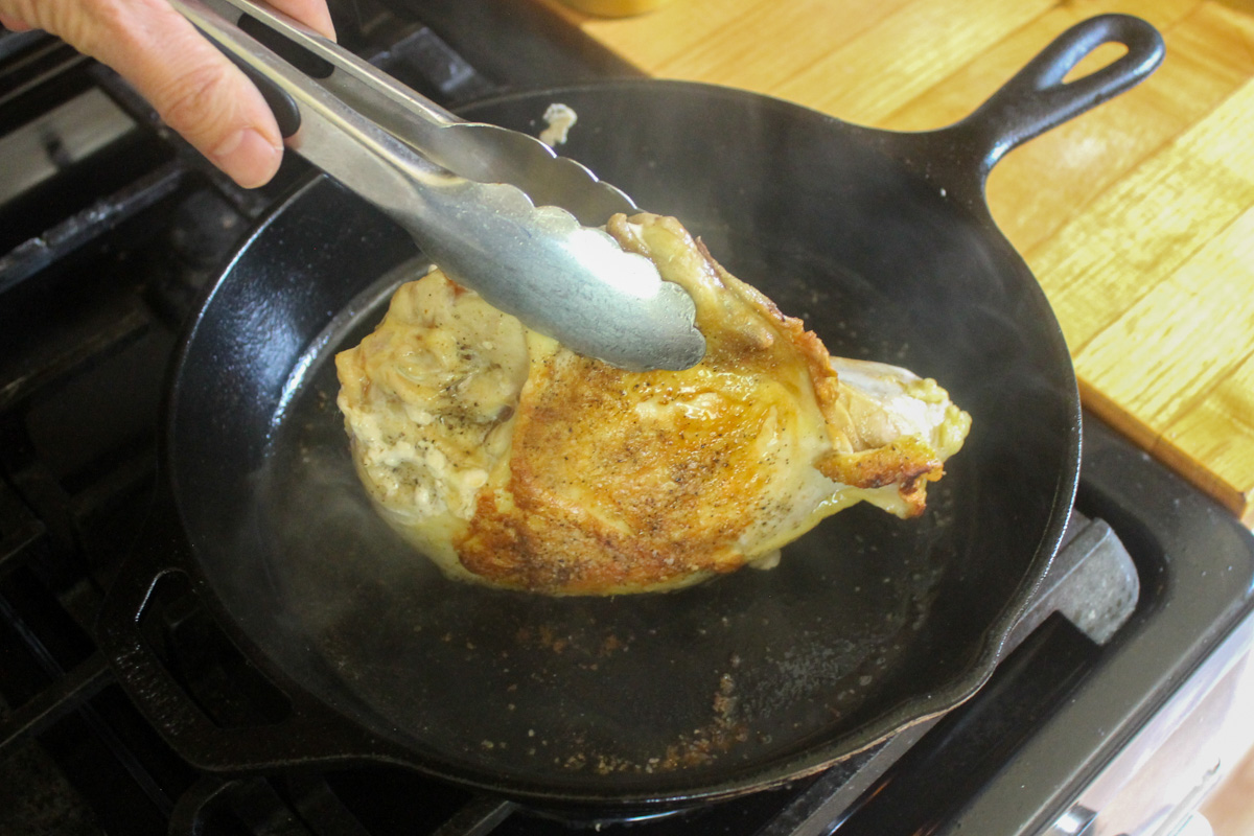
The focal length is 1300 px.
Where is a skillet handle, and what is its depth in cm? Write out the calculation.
Pixel: (184, 711)
Endpoints: (109, 590), (405, 761)
Size in pixels = sqrt((405 - 109)^2 + (761 - 590)^2) = 342 px
Actual size: about 10.0 cm
Depth = focal length * actual size / size in pixels = 1300 * 10.0 / 342 = 38.0 cm
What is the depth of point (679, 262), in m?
0.41
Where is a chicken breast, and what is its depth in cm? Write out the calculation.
Pixel: (627, 440)
Endpoints: (351, 435), (964, 435)
Size in pixels = 964 - 351 = 613 px
Actual size: about 19.9 cm
Depth = focal length * actual size / size in pixels = 1300 * 19.9 / 613 = 42.2 cm
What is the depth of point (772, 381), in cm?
41.7
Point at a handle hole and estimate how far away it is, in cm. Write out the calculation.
Pixel: (207, 659)
Endpoints: (152, 590), (263, 724)
Size in pixels = sqrt((263 - 152)^2 + (724 - 590)^2) = 174 px
Actual size: about 6.0 cm
Depth = focal length * actual size / size in pixels = 1300 * 6.0 / 174 = 44.8 cm
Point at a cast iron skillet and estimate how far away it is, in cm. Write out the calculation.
Pixel: (627, 655)
Endpoints: (115, 671), (1161, 54)
Size in pixels = sqrt((1161 - 115)^2 + (671 - 54)^2) = 1214 px
Actual size: about 43.3 cm
Depth = focal length * actual size / size in pixels = 1300 * 43.3 / 1214 = 46.4 cm
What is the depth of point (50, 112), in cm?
55.8
